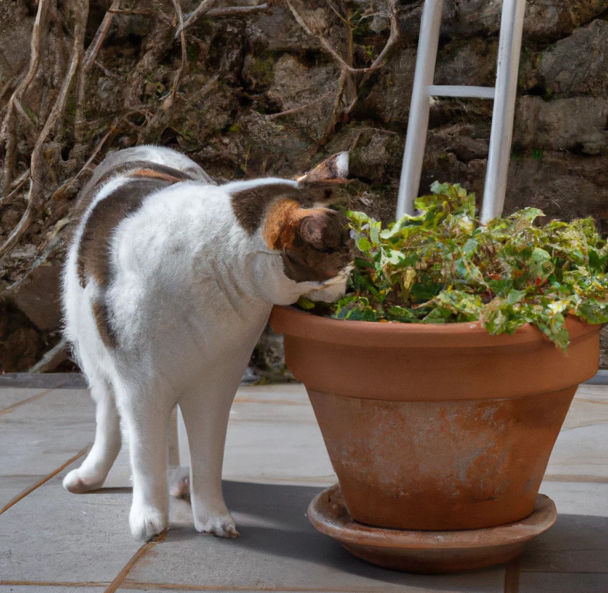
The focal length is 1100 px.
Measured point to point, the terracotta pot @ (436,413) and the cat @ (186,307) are 21.9 centimetres apart.
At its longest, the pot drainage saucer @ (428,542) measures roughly 19.0 centimetres.
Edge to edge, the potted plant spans 29.4 centimetres.
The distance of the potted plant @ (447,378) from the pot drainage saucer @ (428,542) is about 13.0 centimetres.
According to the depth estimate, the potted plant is 86.1 centimetres from the camera.
